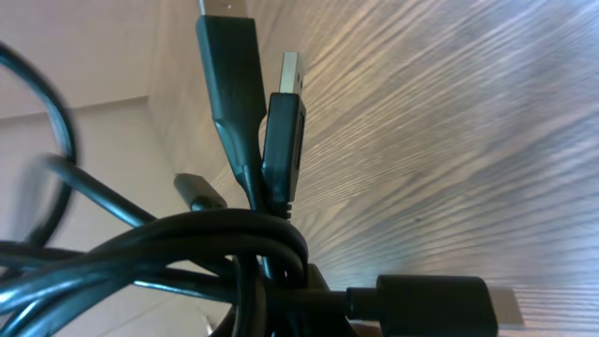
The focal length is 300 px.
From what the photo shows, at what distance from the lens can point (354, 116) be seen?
0.333 m

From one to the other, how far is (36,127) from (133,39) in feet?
1.394

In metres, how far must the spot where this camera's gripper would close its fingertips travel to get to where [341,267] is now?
0.374

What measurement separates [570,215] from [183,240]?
0.256 meters

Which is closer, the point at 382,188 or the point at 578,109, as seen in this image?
the point at 578,109

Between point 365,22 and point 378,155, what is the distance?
5.20 inches

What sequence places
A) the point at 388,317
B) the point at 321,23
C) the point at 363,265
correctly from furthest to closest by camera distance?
1. the point at 363,265
2. the point at 321,23
3. the point at 388,317

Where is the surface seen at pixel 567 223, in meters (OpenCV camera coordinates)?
(0.192, 0.040, 0.213)

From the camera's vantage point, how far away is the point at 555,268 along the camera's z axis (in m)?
0.228

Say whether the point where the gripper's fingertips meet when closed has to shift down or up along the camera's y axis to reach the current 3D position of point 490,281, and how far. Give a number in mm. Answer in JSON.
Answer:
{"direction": "down", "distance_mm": 69}

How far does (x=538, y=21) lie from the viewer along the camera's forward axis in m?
0.190

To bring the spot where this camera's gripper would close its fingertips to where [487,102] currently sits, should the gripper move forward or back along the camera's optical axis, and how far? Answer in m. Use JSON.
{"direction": "forward", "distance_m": 0.133}

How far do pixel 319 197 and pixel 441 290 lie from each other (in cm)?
33.3

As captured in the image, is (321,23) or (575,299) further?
(321,23)

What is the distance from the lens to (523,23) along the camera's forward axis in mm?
196

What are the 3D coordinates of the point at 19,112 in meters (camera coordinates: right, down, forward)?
(-0.744, -0.144, 0.806)

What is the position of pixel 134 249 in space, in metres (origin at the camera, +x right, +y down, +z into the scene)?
(-0.043, 0.022, 0.080)

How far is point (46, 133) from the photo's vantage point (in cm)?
86.9

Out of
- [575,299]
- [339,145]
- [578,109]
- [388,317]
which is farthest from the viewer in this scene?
[339,145]

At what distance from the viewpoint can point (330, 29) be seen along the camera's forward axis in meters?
0.319

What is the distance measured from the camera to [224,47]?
0.325ft

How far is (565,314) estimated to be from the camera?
0.233 metres

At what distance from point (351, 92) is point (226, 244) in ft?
0.890

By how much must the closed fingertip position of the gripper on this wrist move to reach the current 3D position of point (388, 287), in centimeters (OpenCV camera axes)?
(3.0, 0.5, 0.5)

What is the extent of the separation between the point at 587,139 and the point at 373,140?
0.550 feet

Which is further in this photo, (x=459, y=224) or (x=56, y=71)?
(x=56, y=71)

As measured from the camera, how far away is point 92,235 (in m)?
0.848
